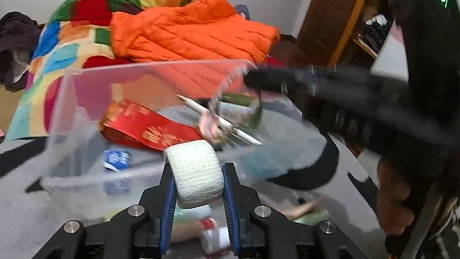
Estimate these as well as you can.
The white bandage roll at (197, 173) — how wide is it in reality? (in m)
0.024 m

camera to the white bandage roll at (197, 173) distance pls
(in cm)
10.4 cm

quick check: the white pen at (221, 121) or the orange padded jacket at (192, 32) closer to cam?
the white pen

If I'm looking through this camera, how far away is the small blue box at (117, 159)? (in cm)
21.6 cm

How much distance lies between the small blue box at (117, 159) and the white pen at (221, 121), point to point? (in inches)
5.4 in

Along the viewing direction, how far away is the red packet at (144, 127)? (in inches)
9.8 in

